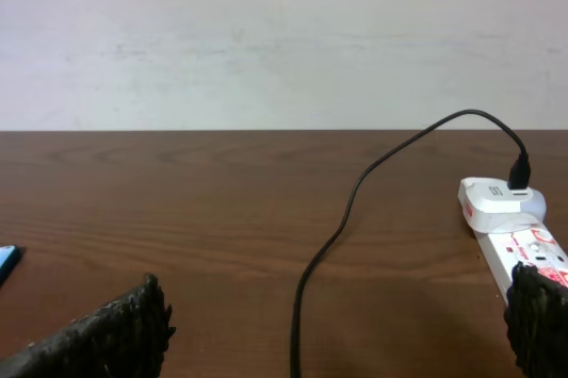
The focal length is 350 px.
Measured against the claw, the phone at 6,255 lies left.
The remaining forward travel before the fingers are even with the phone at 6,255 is 0.217 m.
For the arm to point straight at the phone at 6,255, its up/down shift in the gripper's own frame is 0.141 m down.
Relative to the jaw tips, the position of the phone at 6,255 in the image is higher.
